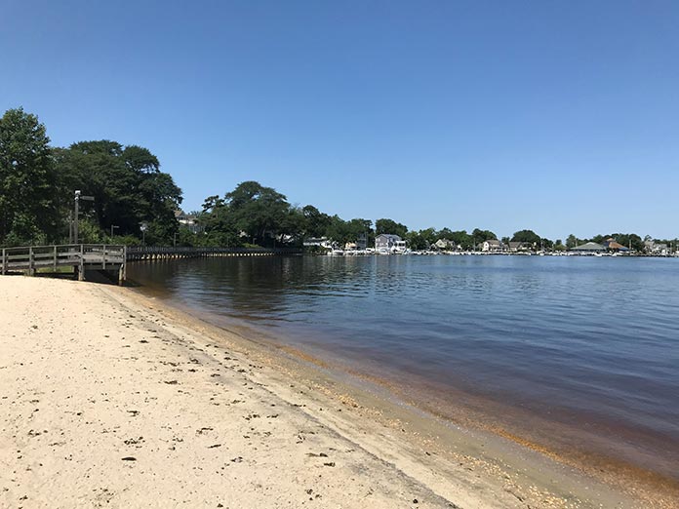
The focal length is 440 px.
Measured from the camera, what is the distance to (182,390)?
738cm

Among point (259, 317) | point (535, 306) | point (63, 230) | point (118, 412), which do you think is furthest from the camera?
point (63, 230)

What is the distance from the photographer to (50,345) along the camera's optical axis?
30.9ft

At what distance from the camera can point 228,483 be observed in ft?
14.6

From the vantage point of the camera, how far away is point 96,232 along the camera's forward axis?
218 feet

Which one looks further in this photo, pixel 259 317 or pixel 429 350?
pixel 259 317

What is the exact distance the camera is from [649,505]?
539 cm

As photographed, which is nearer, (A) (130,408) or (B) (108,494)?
(B) (108,494)

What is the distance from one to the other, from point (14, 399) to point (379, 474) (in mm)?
5286

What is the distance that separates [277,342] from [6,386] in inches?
333

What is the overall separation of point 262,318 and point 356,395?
450 inches

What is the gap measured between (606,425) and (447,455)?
3.99m

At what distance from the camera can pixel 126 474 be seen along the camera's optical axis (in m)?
4.49

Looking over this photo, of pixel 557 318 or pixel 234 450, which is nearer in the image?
pixel 234 450

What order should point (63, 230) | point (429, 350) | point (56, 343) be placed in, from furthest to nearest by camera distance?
point (63, 230) > point (429, 350) > point (56, 343)

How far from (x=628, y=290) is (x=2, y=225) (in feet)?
183

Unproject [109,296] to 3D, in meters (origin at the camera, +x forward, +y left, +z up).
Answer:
(20.70, 10.89, -2.01)

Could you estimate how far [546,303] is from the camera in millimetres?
27844

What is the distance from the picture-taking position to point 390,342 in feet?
49.3

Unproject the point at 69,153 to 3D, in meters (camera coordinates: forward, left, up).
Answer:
(72.69, 44.90, 16.81)

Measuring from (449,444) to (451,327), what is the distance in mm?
12012

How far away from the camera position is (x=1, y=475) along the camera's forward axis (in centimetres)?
429

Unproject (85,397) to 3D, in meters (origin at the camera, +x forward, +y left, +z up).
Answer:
(6.57, 3.83, -2.15)
